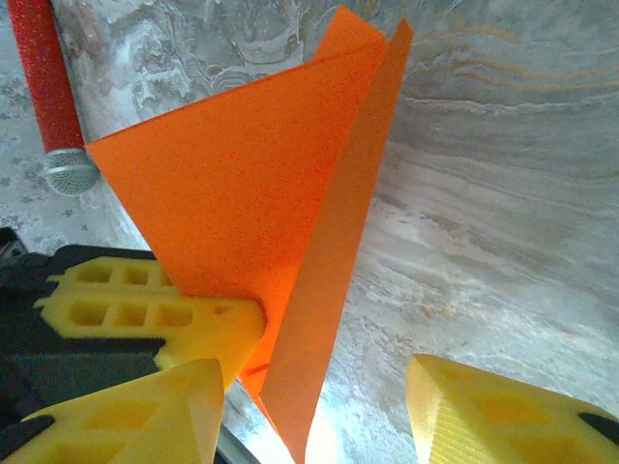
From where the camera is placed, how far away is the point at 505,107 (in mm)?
102

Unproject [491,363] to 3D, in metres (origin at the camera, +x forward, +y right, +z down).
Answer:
(0.123, 0.059, 0.043)

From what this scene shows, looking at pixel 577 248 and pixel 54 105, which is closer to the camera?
pixel 577 248

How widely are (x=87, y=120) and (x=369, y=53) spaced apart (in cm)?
42.4

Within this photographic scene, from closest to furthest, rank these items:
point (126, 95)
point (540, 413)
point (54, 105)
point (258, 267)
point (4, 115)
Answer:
point (540, 413) → point (258, 267) → point (126, 95) → point (54, 105) → point (4, 115)

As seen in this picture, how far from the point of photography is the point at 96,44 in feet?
1.101

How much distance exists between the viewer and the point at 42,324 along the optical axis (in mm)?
102

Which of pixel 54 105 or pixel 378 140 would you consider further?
pixel 54 105

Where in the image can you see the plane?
(329, 280)

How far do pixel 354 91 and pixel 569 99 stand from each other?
52 millimetres

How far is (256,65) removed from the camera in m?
0.175

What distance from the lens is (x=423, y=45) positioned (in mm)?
115

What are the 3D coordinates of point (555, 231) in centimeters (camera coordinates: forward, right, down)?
(10.0, 6.5, 0.0)

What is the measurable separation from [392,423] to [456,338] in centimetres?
6.1

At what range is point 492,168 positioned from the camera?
108 millimetres

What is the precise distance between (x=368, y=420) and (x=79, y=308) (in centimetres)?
13.4

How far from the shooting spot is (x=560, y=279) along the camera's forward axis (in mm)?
102

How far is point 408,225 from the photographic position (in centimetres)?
13.4
